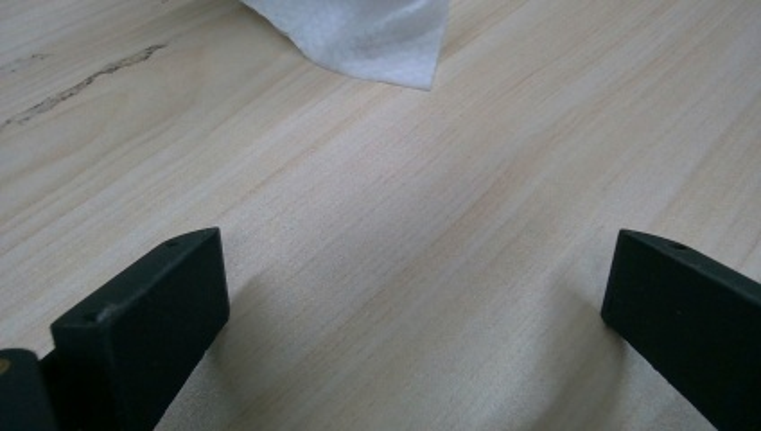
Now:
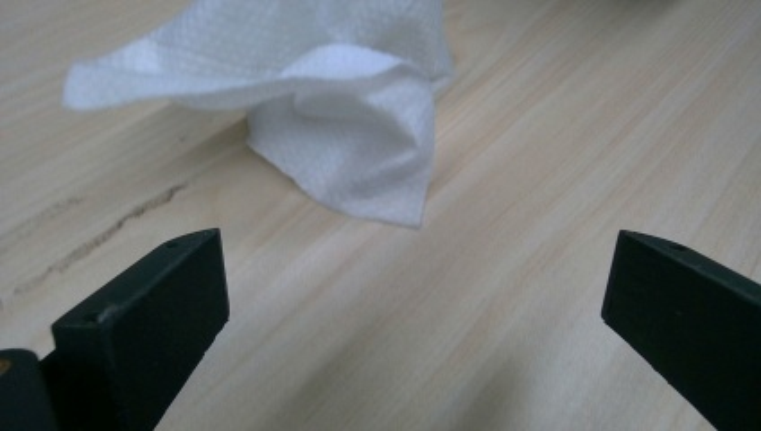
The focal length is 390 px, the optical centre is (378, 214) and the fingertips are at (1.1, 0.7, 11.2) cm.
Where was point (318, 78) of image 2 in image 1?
out of view
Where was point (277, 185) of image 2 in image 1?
[270, 46]
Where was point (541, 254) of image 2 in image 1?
[569, 119]
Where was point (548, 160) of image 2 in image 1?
[578, 29]
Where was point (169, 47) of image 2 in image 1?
out of view
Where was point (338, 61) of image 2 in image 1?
out of view
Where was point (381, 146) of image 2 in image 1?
out of view
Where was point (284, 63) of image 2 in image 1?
out of view
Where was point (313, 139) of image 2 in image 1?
out of view
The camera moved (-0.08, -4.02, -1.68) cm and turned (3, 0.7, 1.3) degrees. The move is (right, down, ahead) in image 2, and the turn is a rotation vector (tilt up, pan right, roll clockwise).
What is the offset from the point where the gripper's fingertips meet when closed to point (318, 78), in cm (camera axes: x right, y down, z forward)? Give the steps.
Match in image 1: out of view, so can't triangulate
Depth by eye ≈ 12.7 cm
Right of the camera = (x - centre x) · depth / focal length = (318 - 378) · 12.7 / 390 = -2.0 cm
Down from the camera = (y - centre y) · depth / focal length = (78 - 214) · 12.7 / 390 = -4.4 cm
Offset = (right, down, depth) - fingertips = (-2.0, -4.4, 12.7) - (1.1, 0.7, 11.2) = (-3.1, -5.1, 1.5) cm
Between the fingers? no
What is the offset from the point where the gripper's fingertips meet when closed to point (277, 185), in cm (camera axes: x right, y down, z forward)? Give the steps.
Match in image 1: (270, 46)
Lens distortion: small
With the camera's turn undone = (270, 46) rotated by (-3, -0.7, -1.3) degrees = (264, 72)
Shift in y = 72 - 185 = -113 px
Pixels from centre = 72 - 214 = -142 px
Depth = (focal length · move down - pixels from centre · move ahead) / shift = (390 · (-4.02) - (-142) · (-1.68)) / (-113) = (-1567.8 - 238.56) / (-113) = -1806.36 / (-113) = 16.0 cm
Right of the camera = (x - centre x) · depth / focal length = (277 - 378) · 16.0 / 390 = -4.1 cm
Down from the camera = (y - centre y) · depth / focal length = (185 - 214) · 16.0 / 390 = -1.2 cm
Offset = (right, down, depth) - fingertips = (-4.1, -1.2, 16.0) - (1.1, 0.7, 11.2) = (-5.2, -1.9, 4.8) cm
Between the fingers? no
